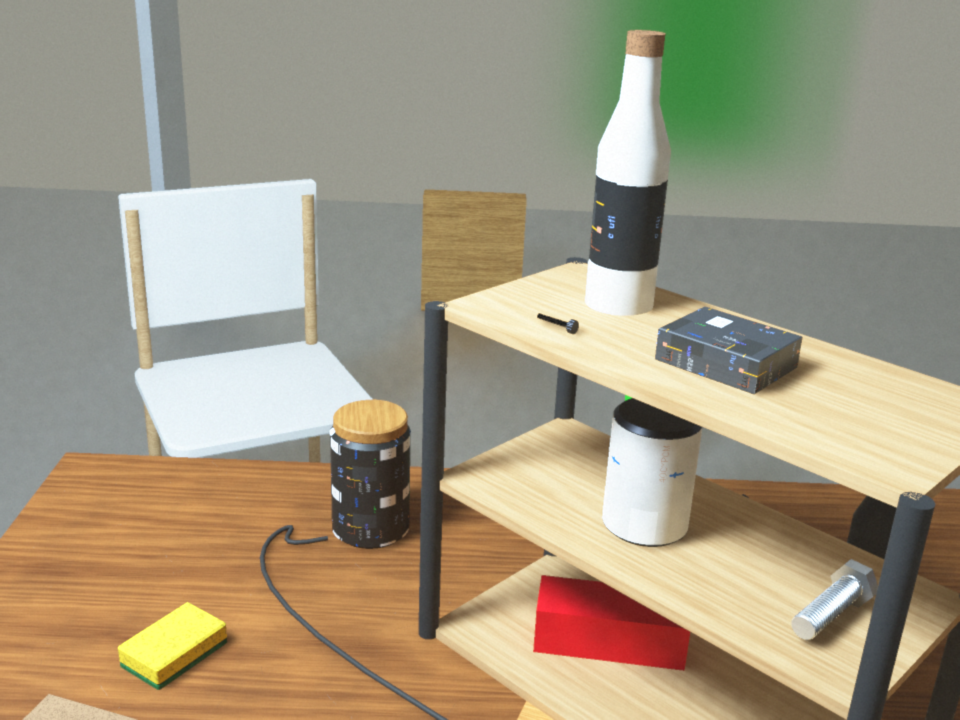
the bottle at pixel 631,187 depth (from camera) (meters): 0.86
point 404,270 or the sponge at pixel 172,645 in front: sponge at pixel 172,645
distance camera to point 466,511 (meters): 1.26
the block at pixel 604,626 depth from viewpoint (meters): 0.99
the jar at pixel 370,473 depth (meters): 1.14
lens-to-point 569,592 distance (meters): 1.03
